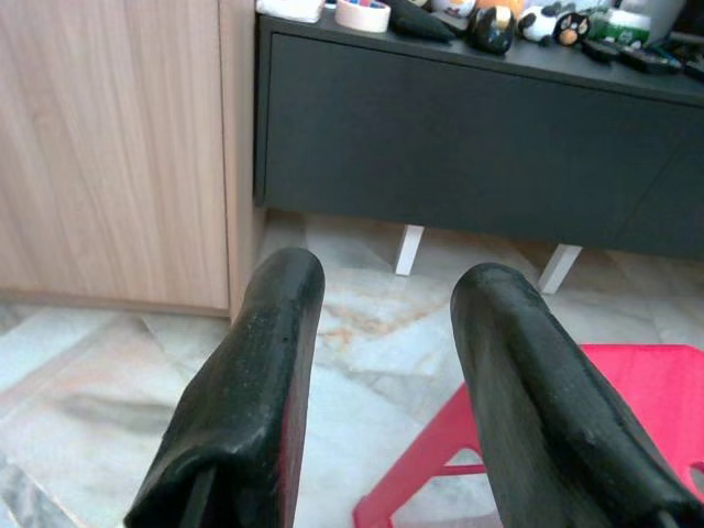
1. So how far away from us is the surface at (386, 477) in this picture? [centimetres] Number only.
57.7
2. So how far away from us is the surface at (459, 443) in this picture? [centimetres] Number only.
42.0
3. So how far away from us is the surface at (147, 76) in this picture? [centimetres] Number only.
56.5
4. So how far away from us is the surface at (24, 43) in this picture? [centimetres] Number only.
53.7
